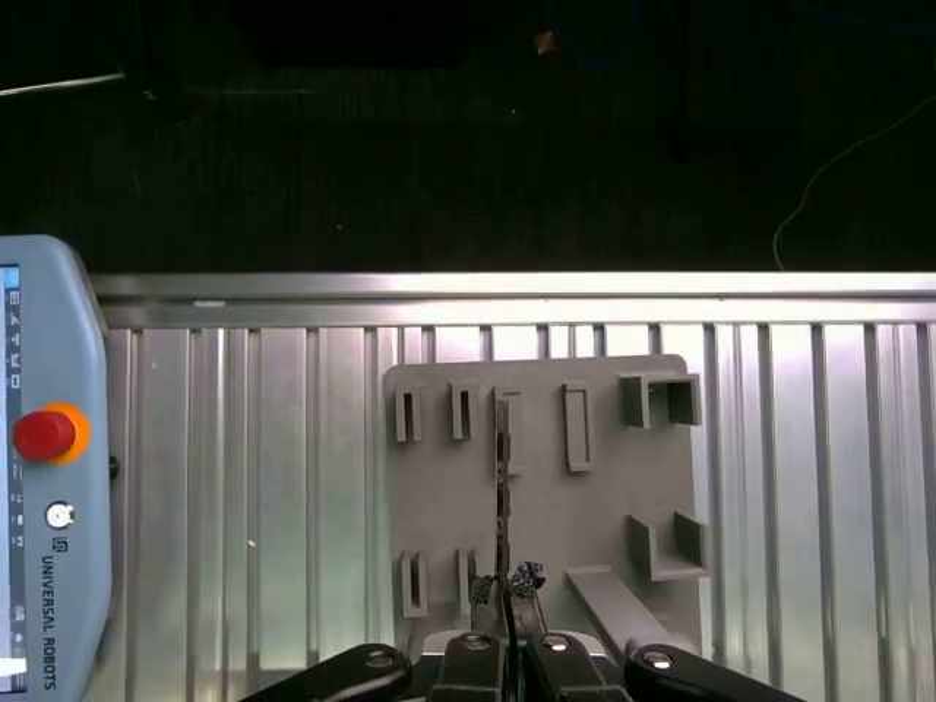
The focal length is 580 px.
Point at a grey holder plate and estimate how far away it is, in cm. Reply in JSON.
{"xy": [600, 424], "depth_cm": 39.2}
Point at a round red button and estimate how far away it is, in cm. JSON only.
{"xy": [44, 435], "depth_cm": 32.8}
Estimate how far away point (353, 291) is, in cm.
39.5
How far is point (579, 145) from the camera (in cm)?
119.5
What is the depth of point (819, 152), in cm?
122.8
